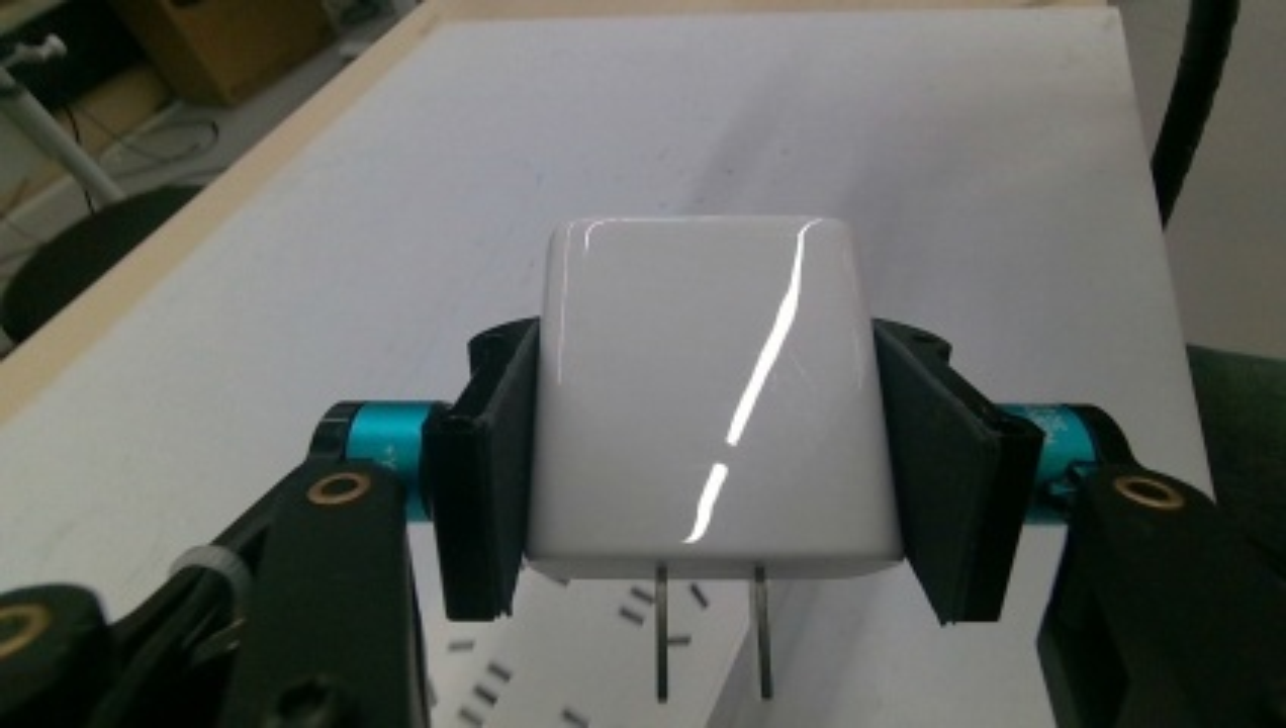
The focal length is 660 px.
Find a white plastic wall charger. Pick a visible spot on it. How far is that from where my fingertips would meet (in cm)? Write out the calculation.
Where the fingertips would meet: at (702, 401), depth ≈ 11.2 cm
White plastic wall charger: at (711, 477), depth ≈ 9.0 cm
Ahead = object depth - fingertip depth = 9.0 - 11.2 = -2.2 cm
Right of the fingertips ≈ -0.1 cm
Down from the fingertips ≈ 0.9 cm
Straight-line distance = sqrt(ahead^2 + right^2 + down^2) = sqrt((-2.2)^2 + (-0.1)^2 + 0.9^2) = 2.4 cm
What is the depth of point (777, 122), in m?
0.40
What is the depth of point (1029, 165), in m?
0.33
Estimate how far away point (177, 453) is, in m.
0.29
